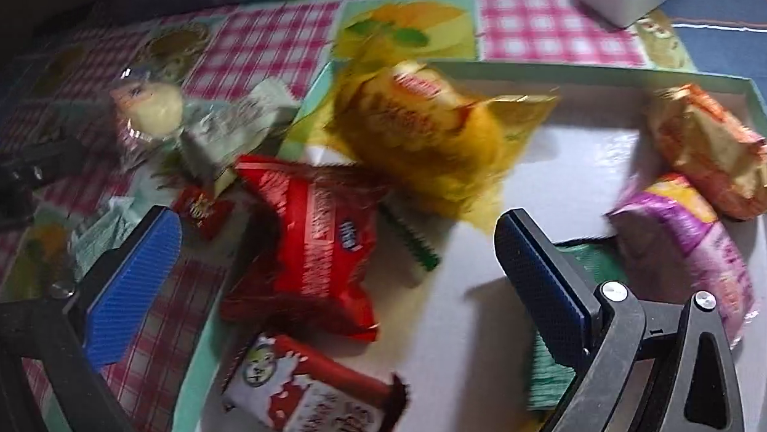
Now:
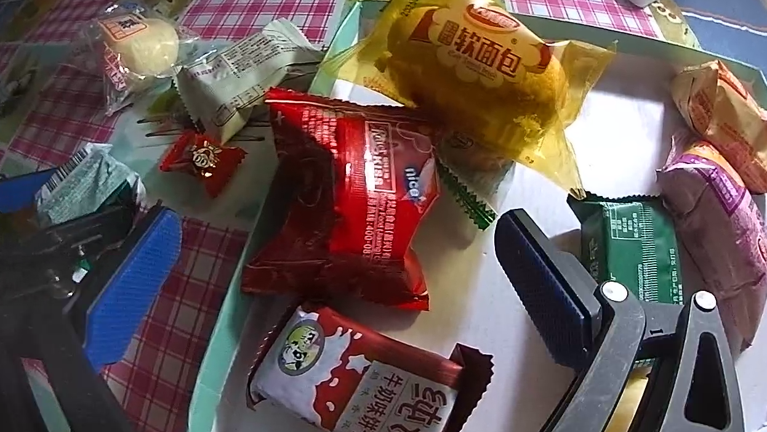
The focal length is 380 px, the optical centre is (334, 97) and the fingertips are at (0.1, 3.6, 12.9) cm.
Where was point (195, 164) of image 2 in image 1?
[192, 215]
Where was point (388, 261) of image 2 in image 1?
[326, 300]
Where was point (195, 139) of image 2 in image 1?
[194, 193]
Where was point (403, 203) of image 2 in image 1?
[339, 252]
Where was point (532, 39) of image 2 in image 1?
[450, 104]
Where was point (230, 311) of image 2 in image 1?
[210, 333]
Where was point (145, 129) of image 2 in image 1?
[157, 183]
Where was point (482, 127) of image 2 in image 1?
[418, 183]
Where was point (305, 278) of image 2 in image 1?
[265, 310]
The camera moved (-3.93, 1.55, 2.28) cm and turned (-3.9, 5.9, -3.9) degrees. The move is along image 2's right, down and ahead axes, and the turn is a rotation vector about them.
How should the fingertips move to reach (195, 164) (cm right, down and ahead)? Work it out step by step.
Same point in image 1: (192, 215)
Lens distortion: too large to triangulate
Depth by eye ≈ 17.5 cm
Right of the camera ≈ -6.8 cm
Down from the camera ≈ 3.3 cm
Offset = (right, down, depth) - fingertips = (-6.8, 3.3, 17.5) - (0.1, 3.6, 12.9) = (-6.9, -0.3, 4.6) cm
Is that point where the fingertips would close? no
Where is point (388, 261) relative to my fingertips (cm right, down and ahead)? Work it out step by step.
Same point in image 1: (326, 300)
Lens distortion: significant, but it mostly cancels in the depth
Corrected for the turn = (326, 300) rotated by (3.9, -5.9, 3.9) degrees = (275, 267)
Parallax in x = 275 - 388 = -113 px
Pixels from centre = 275 - 334 = -59 px
Depth = (focal length × move right - pixels from centre × move ahead) / parallax = (380 × (-3.93) - (-59) × 2.28) / (-113) = (-1493.4 - (-134.52)) / (-113) = -1358.88 / (-113) = 12.0 cm
Right of the camera ≈ 1.8 cm
Down from the camera ≈ 5.6 cm
Offset = (right, down, depth) - fingertips = (1.8, 5.6, 12.0) - (0.1, 3.6, 12.9) = (1.7, 2.0, -0.9) cm
Is that point where the fingertips would close? maybe
